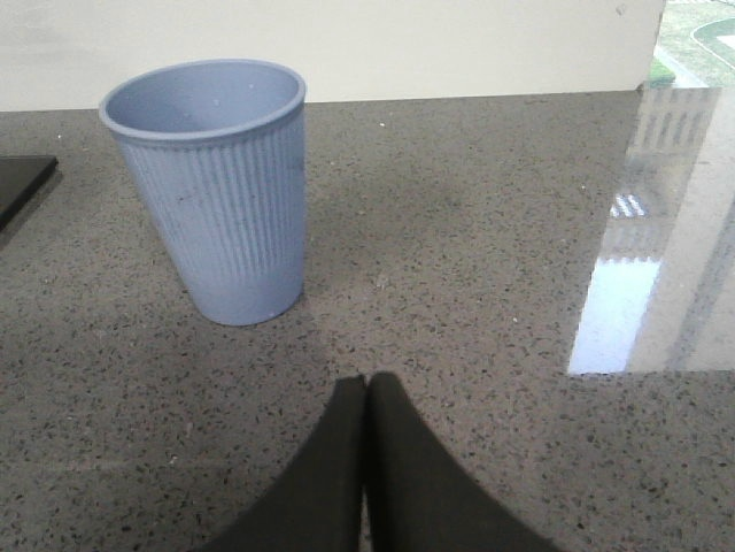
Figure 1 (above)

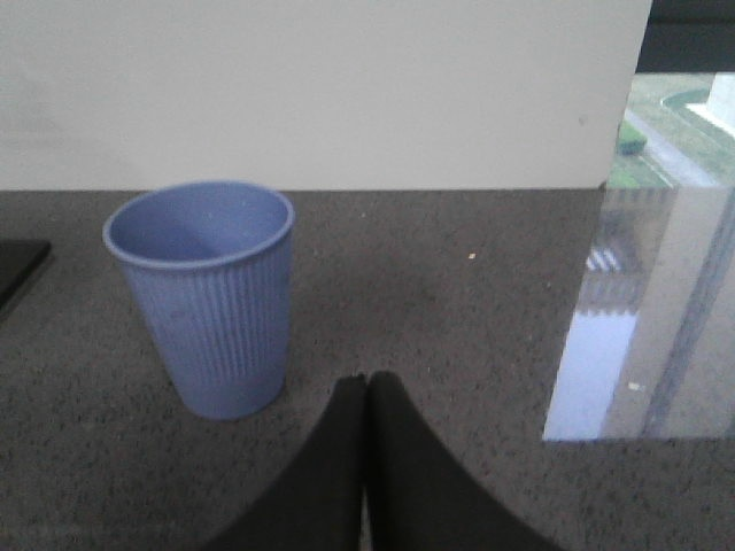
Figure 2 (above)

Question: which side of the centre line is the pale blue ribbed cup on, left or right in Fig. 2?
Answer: left

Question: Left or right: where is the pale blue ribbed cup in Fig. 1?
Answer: left

